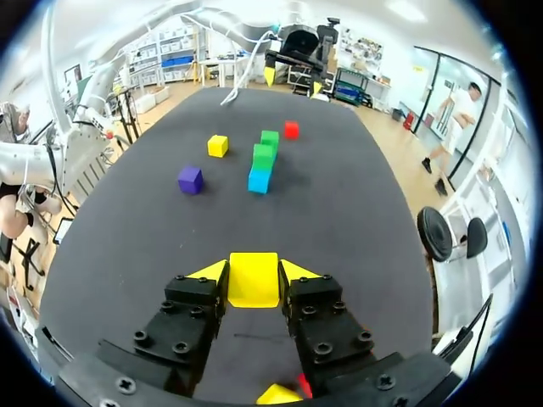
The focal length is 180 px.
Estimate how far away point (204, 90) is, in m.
0.649
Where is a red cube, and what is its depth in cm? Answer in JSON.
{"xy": [291, 126], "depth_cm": 39.1}
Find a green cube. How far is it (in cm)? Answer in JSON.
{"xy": [263, 153], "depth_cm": 25.9}
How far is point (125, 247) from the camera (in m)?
0.200
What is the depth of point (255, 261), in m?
0.107
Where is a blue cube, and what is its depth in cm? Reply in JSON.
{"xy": [259, 178], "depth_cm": 27.3}
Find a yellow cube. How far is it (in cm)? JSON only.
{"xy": [217, 144], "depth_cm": 32.1}
